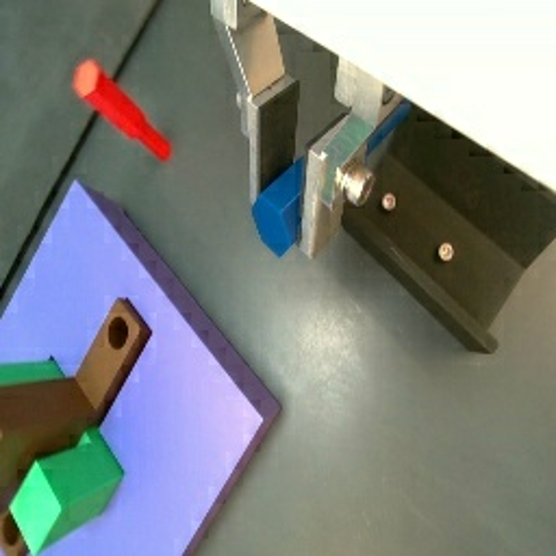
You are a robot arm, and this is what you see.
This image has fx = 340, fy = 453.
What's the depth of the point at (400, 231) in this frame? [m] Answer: 0.264 m
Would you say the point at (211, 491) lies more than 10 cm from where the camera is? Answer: yes
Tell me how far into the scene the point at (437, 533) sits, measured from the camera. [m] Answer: 0.242 m
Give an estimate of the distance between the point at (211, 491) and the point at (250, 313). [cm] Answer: 11.1 cm
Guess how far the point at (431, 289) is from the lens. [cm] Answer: 21.5 cm
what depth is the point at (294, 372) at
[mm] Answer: 282 mm
